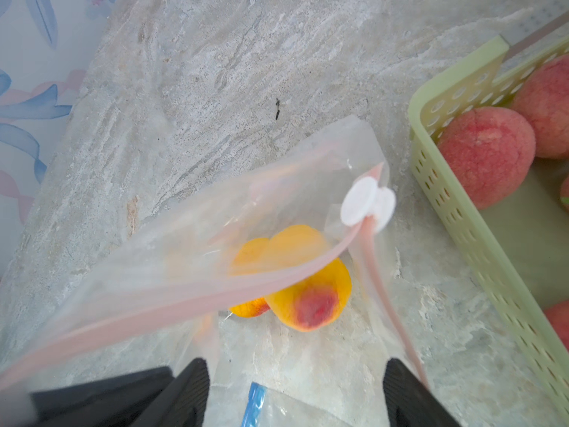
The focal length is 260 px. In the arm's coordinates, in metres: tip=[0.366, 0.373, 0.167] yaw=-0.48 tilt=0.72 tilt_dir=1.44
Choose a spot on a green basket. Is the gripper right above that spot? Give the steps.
Green basket: pixel (535, 258)
Going straight down, the gripper lands at: (346, 321)
Error right in the picture ≈ 0.147 m
Error up in the picture ≈ 0.052 m
Picture right, in the arm's axes = (cos(yaw), sin(yaw)) = (cos(-0.48), sin(-0.48)) = (0.887, -0.462)
Picture up, in the arm's axes = (-sin(yaw), cos(yaw)) = (0.462, 0.887)
Move = error right × picture right + error up × picture up = 0.147 × (0.887, -0.462) + 0.052 × (0.462, 0.887) = (0.154, -0.022) m
Goal = tip + move = (0.366, 0.373) + (0.154, -0.022) = (0.520, 0.351) m
Length of the move = √(0.154² + (-0.022)²) = 0.156 m
Lined up (within 0.02 m)? 0.156 ≥ 0.02, so no
